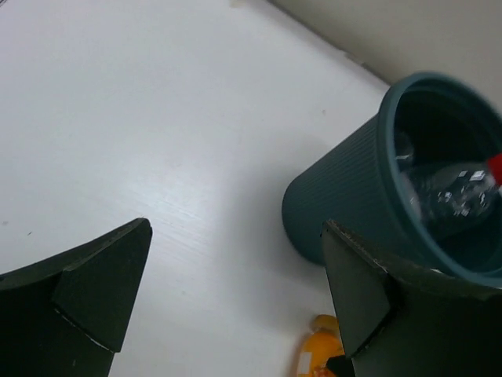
Must the jaws be moved left so they line up with the orange bottle?
Answer:
no
Estimate how much forward motion is left before the fingertips come level with the orange bottle. In centimeters, please. Leave out the unit.
Answer:
1.9
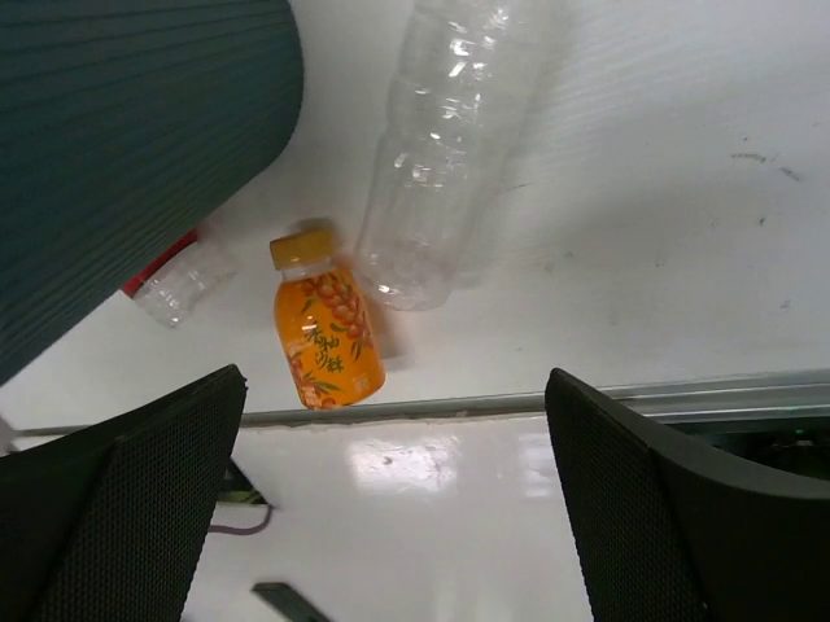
Must the jaws be moved left so they line up with the bottle located at <320, 318>?
Answer:
yes
Estimate how much forward motion is left before the fingertips come level with the bottle located at <320, 318>. In centimeters, please. Leave out the unit.
Answer:
12.7
